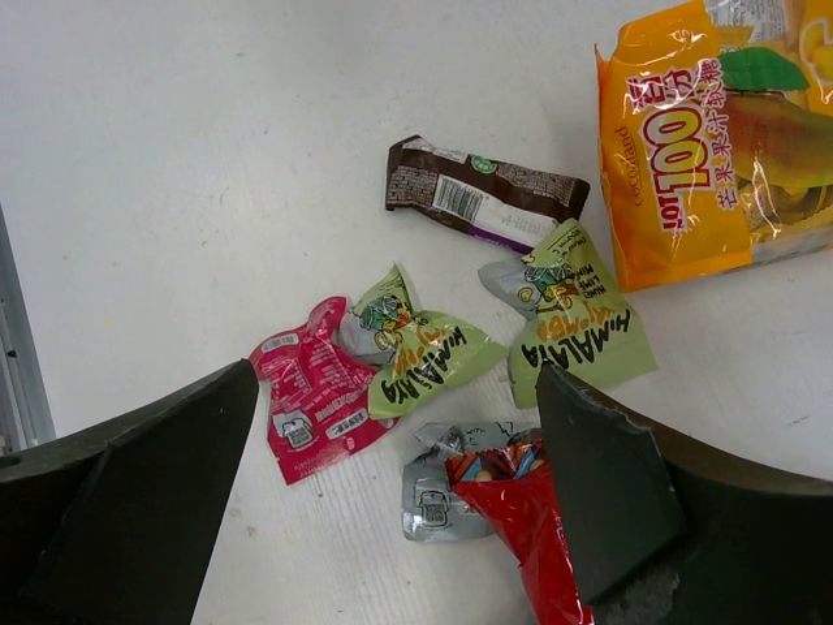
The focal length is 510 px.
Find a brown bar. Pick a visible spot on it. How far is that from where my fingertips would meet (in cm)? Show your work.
Where the fingertips would meet: pixel (395, 377), depth ≈ 14.9 cm
Brown bar: pixel (482, 195), depth ≈ 31.4 cm
Ahead = object depth - fingertip depth = 31.4 - 14.9 = 16.5 cm
Right of the fingertips ≈ 4.6 cm
Down from the fingertips ≈ -9.3 cm
Straight-line distance = √(ahead² + right² + down²) = √(16.5² + 4.6² + (-9.3)²) = 19.5 cm
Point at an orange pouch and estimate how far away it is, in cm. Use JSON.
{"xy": [710, 143], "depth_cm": 24.0}
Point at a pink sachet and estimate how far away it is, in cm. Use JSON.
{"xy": [313, 391], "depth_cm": 30.9}
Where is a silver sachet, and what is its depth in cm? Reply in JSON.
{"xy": [436, 488], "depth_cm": 30.1}
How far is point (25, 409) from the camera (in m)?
0.339
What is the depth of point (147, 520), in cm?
9.2
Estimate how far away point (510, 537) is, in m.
0.235
